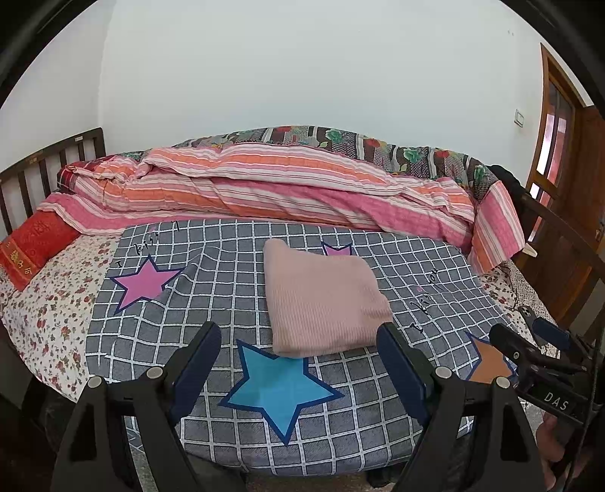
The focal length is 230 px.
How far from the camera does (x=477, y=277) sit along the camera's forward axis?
535 mm

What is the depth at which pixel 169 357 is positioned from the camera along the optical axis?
0.972ft

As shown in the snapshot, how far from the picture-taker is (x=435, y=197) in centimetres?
61.0

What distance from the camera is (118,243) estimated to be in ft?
1.672

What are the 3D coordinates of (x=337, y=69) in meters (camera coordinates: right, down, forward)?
(0.134, -0.680, 0.601)

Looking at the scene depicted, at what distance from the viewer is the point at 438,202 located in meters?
0.602

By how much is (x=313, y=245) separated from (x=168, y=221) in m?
0.425

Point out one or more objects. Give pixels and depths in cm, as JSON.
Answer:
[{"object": "folded pink ribbed knit garment", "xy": [321, 299], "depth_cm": 37.0}, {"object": "blue star", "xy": [278, 390], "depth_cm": 29.4}]

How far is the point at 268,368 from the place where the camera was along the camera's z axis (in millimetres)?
314

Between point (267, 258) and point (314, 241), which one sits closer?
point (267, 258)

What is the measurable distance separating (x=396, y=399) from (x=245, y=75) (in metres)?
1.014

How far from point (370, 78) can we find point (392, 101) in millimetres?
115

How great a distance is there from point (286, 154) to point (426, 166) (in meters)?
0.477

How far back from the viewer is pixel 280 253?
494 mm

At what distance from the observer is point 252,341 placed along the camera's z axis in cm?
34.4

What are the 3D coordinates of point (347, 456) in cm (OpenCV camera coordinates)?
(6.8, 27.0, 23.8)

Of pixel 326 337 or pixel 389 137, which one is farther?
pixel 389 137

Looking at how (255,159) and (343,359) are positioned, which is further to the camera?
(255,159)
